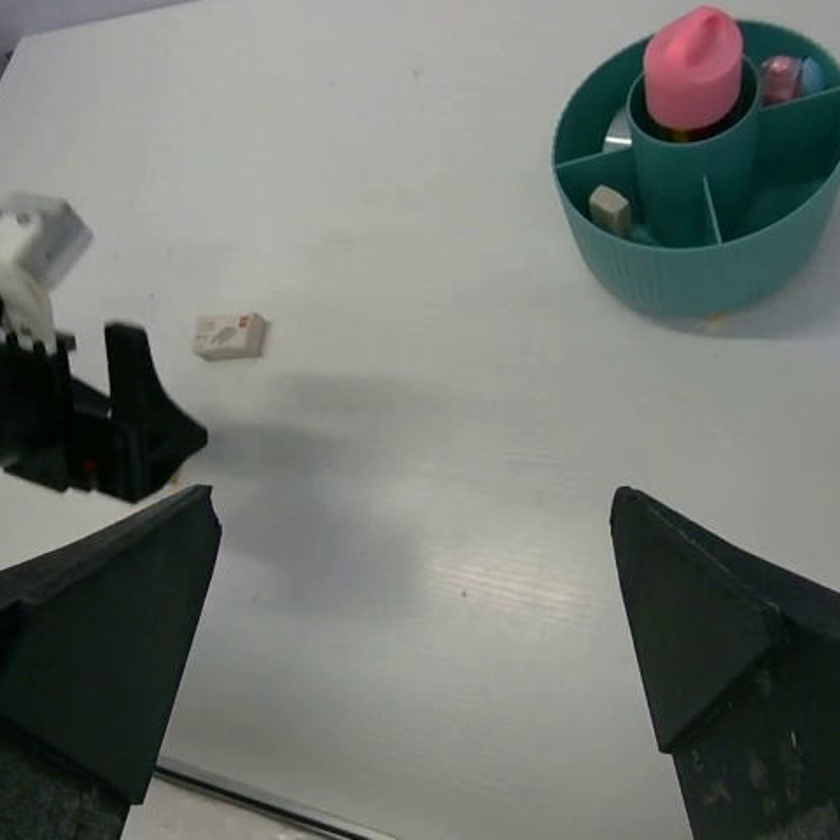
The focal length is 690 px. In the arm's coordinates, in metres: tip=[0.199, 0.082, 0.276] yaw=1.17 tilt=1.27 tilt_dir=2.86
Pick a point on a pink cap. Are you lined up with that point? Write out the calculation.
Pink cap: at (693, 60)
Spot straight below the gripper: (603, 617)
Gap right in the picture ≈ 0.081 m
Gap up in the picture ≈ 0.216 m
Picture right, in the arm's axes = (cos(yaw), sin(yaw)) = (cos(1.17), sin(1.17)) = (0.390, 0.921)
Picture up, in the arm's axes = (-sin(yaw), cos(yaw)) = (-0.921, 0.390)
Move = gap right · picture right + gap up · picture up = 0.081 · (0.390, 0.921) + 0.216 · (-0.921, 0.390) = (-0.167, 0.159) m
Goal = tip + move = (0.199, 0.082) + (-0.167, 0.159) = (0.032, 0.241) m
Distance to move = √((-0.167)² + 0.159²) = 0.231 m
Lined up (within 0.02 m)? 0.231 ≥ 0.02, so no
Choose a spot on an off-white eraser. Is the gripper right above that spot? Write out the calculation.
Off-white eraser: at (223, 336)
Spot straight below the gripper: (603, 617)
Gap right in the picture ≈ -0.267 m
Gap up in the picture ≈ 0.215 m
Picture right, in the arm's axes = (cos(yaw), sin(yaw)) = (cos(1.17), sin(1.17)) = (0.390, 0.921)
Picture up, in the arm's axes = (-sin(yaw), cos(yaw)) = (-0.921, 0.390)
Move = gap right · picture right + gap up · picture up = -0.267 · (0.390, 0.921) + 0.215 · (-0.921, 0.390) = (-0.302, -0.162) m
Goal = tip + move = (0.199, 0.082) + (-0.302, -0.162) = (-0.103, -0.080) m
Distance to move = √((-0.302)² + (-0.162)²) = 0.343 m
Lined up (within 0.02 m)? 0.343 ≥ 0.02, so no
